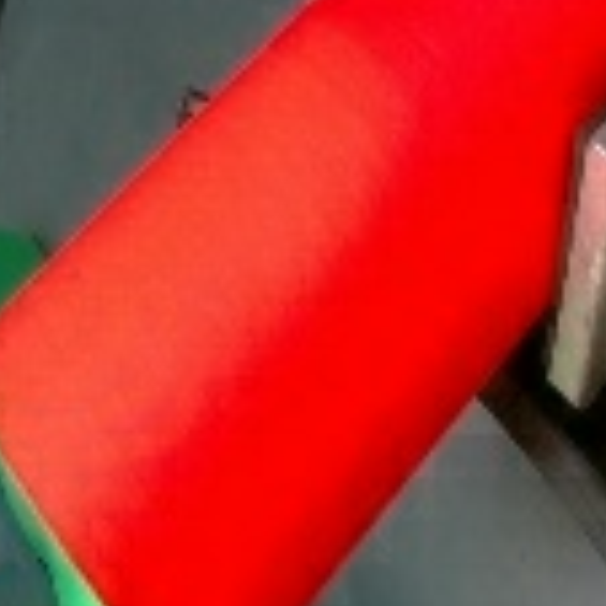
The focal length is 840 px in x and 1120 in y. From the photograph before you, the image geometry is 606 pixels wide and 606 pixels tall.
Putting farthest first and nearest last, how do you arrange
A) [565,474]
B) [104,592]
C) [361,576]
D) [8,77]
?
[8,77] > [361,576] > [565,474] > [104,592]

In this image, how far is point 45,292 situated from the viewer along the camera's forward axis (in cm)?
11.0

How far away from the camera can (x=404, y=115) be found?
0.350 ft

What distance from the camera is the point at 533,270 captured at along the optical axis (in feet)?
0.40

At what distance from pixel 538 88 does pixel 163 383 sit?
0.186 ft

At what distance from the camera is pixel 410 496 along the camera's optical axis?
225 millimetres

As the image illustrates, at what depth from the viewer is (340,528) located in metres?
0.11

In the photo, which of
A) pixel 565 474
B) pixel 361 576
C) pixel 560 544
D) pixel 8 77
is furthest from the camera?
pixel 8 77

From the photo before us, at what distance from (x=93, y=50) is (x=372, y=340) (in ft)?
0.83

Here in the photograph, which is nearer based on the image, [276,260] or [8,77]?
[276,260]

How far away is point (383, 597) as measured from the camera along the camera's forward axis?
22.9 cm

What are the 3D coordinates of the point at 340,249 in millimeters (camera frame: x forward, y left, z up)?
(104, -5, 5)

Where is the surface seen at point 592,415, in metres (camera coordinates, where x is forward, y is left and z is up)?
(0.150, -0.054, -0.016)

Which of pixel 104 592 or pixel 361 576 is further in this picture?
pixel 361 576

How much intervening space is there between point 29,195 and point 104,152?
0.05m

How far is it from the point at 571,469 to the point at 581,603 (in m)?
0.07

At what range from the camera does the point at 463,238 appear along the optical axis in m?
0.11

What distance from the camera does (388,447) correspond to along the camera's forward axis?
110 millimetres

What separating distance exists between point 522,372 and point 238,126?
0.212 ft

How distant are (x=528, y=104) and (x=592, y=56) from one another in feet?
0.06

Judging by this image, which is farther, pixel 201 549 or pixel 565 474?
pixel 565 474

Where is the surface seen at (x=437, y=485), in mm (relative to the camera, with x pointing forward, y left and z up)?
(219, -36, -36)

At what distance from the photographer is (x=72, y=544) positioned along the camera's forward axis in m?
0.10
